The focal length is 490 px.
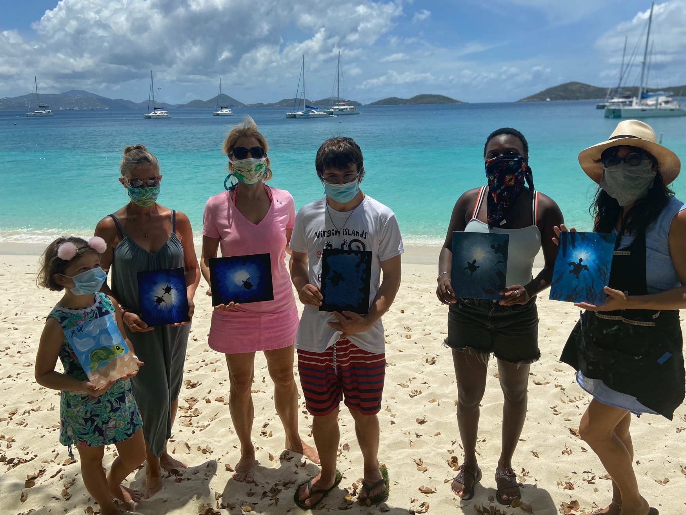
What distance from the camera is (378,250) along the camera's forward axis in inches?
117

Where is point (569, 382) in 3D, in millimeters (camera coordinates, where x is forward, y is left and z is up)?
(4932, -2315, -1275)

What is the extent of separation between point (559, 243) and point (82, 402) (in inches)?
112

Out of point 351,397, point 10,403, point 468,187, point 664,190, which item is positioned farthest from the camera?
point 468,187

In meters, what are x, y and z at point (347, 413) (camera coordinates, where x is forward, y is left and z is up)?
(4.67, -0.04, -1.48)

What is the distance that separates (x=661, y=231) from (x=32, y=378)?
5.95m

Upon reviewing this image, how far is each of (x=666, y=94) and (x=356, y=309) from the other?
87.7 m

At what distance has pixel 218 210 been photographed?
342 cm

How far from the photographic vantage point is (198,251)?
1124cm

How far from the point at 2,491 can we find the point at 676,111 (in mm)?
80658

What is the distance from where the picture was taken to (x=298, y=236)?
10.1 ft

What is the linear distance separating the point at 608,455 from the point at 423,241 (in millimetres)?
10354

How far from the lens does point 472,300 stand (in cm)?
312

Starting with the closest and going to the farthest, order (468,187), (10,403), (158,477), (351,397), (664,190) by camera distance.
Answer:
(664,190) < (351,397) < (158,477) < (10,403) < (468,187)

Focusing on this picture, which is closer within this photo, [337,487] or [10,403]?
[337,487]

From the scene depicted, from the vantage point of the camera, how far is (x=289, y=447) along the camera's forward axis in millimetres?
4081

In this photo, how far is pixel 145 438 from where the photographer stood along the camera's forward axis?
11.7 ft

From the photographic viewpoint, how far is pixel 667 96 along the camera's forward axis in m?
68.0

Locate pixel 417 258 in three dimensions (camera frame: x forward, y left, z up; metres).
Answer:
(10.63, -1.62, -0.03)

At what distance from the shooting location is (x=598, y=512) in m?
3.12

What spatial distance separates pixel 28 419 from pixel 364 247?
12.5 ft

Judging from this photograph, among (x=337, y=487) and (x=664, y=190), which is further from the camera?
(x=337, y=487)

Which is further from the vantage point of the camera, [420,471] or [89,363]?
[420,471]
